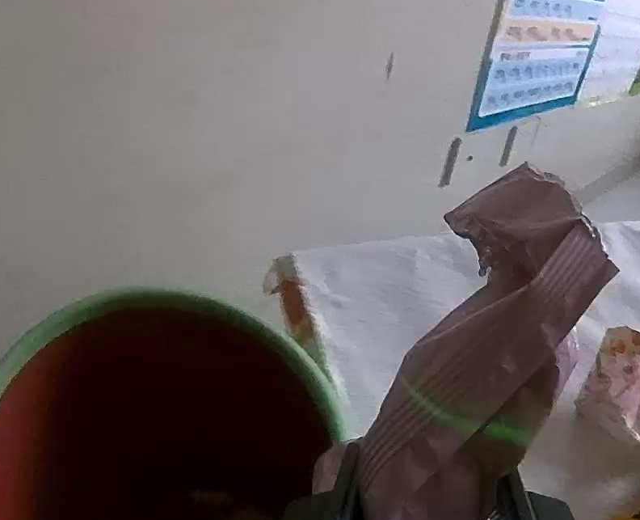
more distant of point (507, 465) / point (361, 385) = Point (361, 385)
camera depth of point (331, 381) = 11.7 in
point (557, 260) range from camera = 3.7 in
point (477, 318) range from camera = 3.7 in
